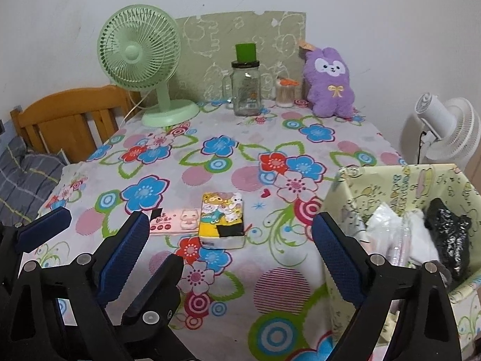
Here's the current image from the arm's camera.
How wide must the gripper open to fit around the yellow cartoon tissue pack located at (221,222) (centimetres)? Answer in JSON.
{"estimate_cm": 5.0}
